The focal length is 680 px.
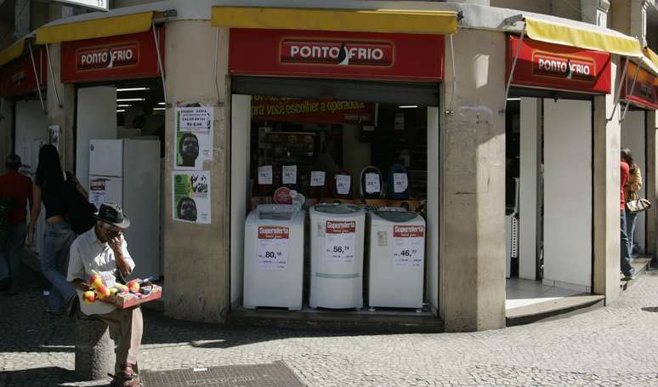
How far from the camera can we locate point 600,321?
8.39m

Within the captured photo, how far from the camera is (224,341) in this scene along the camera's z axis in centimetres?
720

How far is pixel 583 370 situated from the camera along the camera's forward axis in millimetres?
6371

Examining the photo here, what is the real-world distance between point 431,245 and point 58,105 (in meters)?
5.49

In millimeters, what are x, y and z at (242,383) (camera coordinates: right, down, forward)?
(-744, 1634, 5883)

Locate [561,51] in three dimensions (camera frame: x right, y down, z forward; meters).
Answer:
(2.88, -1.76, 8.45)

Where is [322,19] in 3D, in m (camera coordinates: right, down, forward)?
(-0.07, -1.88, 7.41)

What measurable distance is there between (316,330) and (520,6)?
5.33m

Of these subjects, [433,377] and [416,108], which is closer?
[433,377]

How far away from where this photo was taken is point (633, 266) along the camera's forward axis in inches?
456

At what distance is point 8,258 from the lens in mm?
9508

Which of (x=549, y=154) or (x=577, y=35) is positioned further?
(x=549, y=154)

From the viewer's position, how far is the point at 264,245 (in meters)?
7.97

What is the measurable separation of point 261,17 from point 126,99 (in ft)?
27.1

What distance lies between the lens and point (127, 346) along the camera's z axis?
5.52 meters

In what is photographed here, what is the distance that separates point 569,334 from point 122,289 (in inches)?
196

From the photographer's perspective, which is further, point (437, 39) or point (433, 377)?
point (437, 39)

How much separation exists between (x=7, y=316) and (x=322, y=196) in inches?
166

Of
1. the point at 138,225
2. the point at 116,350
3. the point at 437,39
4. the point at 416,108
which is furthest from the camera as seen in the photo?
the point at 416,108

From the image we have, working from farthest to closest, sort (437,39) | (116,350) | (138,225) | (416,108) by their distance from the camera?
(416,108) > (138,225) > (437,39) > (116,350)

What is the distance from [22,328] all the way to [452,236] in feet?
16.1

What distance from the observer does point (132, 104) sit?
16125 mm

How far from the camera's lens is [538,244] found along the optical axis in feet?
34.2
